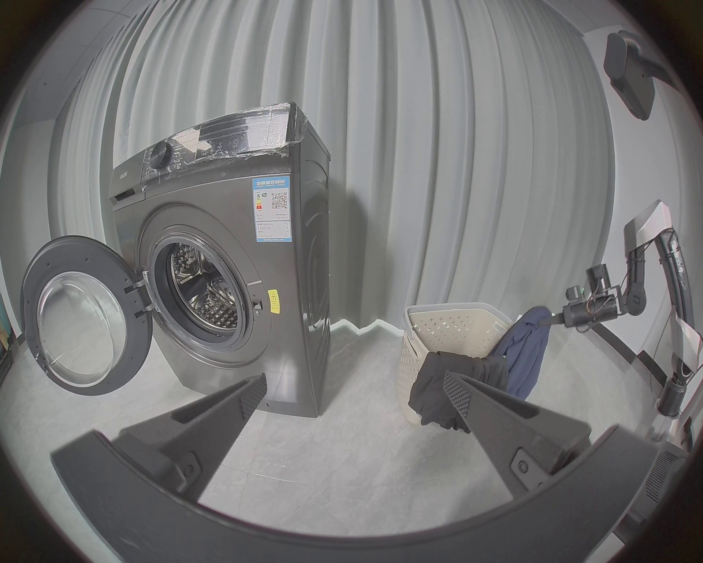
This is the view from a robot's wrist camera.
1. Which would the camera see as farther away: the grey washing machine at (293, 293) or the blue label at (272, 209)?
grey washing machine
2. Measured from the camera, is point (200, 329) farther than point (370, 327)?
no
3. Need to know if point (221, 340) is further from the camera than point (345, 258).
no
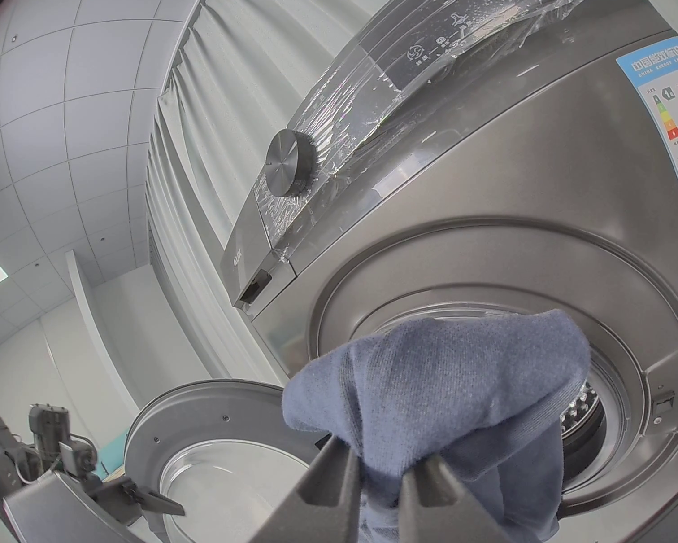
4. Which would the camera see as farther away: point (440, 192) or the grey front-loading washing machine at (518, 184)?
point (440, 192)
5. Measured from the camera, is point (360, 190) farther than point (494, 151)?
yes
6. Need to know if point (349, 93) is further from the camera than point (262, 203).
no
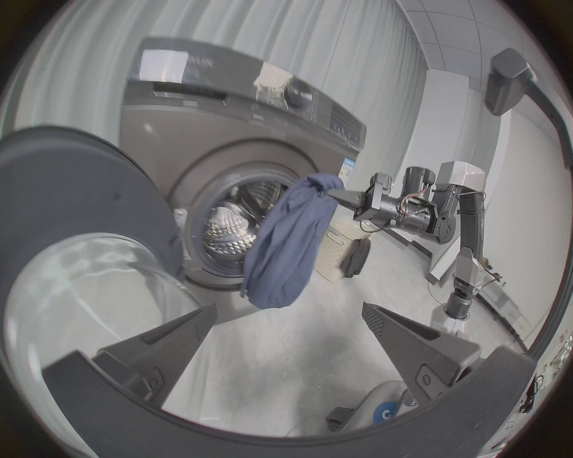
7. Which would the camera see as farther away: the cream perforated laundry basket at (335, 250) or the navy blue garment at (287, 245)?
cream perforated laundry basket
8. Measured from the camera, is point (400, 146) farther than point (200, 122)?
yes
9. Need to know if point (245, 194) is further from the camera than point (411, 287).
no
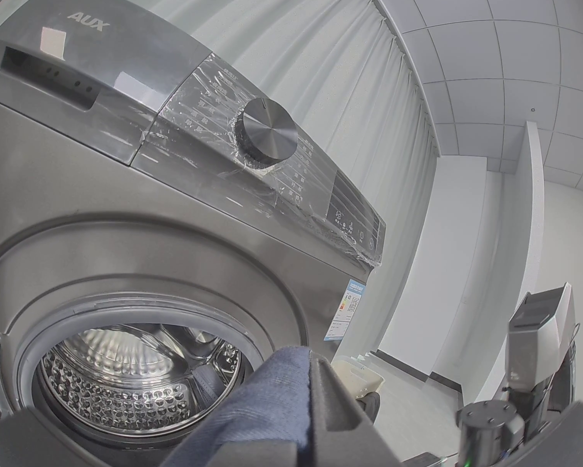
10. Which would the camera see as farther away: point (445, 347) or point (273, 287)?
point (445, 347)
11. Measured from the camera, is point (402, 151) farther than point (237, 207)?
yes
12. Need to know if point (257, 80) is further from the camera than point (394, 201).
no
